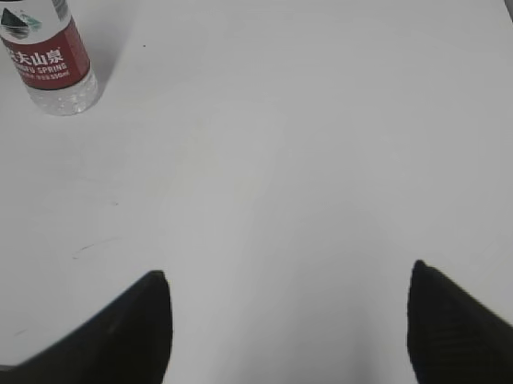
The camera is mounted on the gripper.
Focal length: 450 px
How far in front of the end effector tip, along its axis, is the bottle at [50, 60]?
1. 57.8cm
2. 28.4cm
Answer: 2
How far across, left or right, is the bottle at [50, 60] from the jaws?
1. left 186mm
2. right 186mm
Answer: 1
